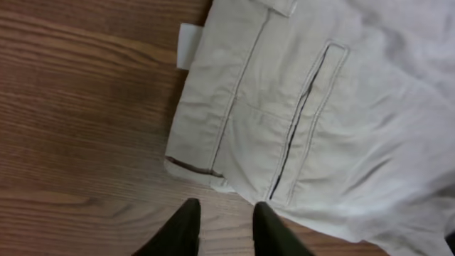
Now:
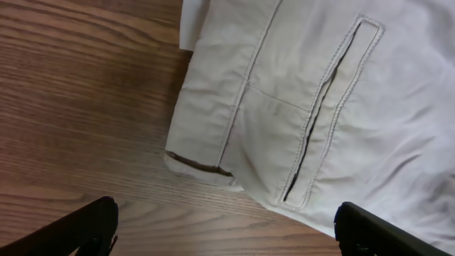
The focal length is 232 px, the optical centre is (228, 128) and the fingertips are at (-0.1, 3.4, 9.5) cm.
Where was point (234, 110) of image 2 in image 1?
[224, 120]
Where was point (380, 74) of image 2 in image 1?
[350, 87]
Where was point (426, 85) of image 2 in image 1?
[388, 96]
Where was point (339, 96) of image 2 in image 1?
[315, 107]
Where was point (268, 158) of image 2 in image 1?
[254, 161]
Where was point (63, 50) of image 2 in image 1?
[75, 69]
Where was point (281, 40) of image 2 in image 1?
[263, 61]
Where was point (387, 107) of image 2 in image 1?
[358, 116]
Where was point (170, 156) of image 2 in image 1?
[170, 161]
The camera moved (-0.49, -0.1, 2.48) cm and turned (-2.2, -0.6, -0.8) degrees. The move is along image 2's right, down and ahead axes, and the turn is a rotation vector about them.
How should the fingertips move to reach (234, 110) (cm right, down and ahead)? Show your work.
Same point in image 1: (224, 120)
Lens distortion: small
Without the rotation = (224, 120) rotated by (2.2, 0.6, 0.8) degrees = (227, 111)
Parallax in x = 227 − 234 = -7 px, too small to triangulate
Depth by eye ≈ 15.1 cm
Right of the camera = (x − centre x) × depth ÷ focal length = (234 − 228) × 15.1 ÷ 232 = 0.4 cm
Down from the camera = (y − centre y) × depth ÷ focal length = (110 − 128) × 15.1 ÷ 232 = -1.2 cm
From the fingertips = (right, down, depth) − fingertips = (0.4, -1.2, 15.1) − (-0.1, 3.4, 9.5) = (0.5, -4.6, 5.6) cm
Between the fingers? no
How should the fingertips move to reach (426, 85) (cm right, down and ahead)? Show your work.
Same point in image 1: (388, 96)
Lens distortion: small
Without the rotation = (388, 96) rotated by (2.2, 0.6, 0.8) degrees = (393, 89)
Parallax in x = 393 − 426 = -33 px
Pixels from centre = 393 − 228 = 165 px
Depth = (focal length × move right − pixels from centre × move ahead) ÷ parallax = (232 × (-0.49) − 165 × 2.48) ÷ (-33) = (-113.68 − 409.2) ÷ (-33) = -522.88 ÷ (-33) = 15.8 cm
Right of the camera ≈ 13.7 cm
Down from the camera ≈ -3.0 cm
From the fingertips = (right, down, depth) − fingertips = (13.7, -3.0, 15.8) − (-0.1, 3.4, 9.5) = (13.8, -6.4, 6.3) cm
Between the fingers? no
